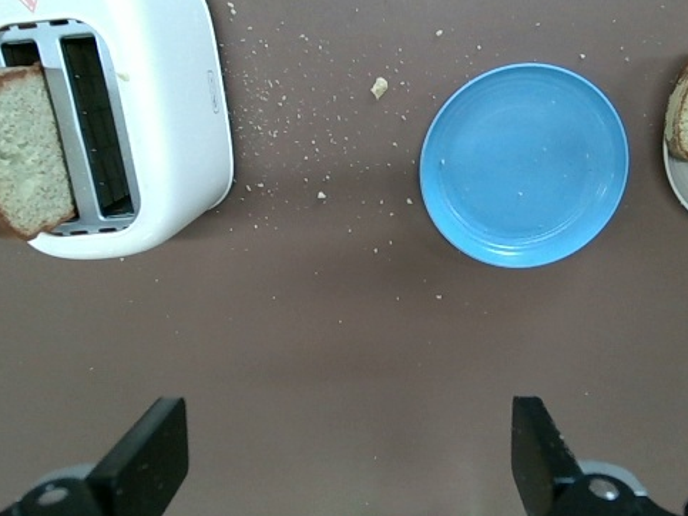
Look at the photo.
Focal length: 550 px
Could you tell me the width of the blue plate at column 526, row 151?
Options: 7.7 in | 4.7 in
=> 7.7 in
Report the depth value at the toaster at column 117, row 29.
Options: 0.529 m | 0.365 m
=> 0.365 m
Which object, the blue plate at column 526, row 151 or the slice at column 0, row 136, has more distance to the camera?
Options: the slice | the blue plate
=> the blue plate
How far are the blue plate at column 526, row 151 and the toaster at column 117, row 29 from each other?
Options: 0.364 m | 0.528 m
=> 0.364 m
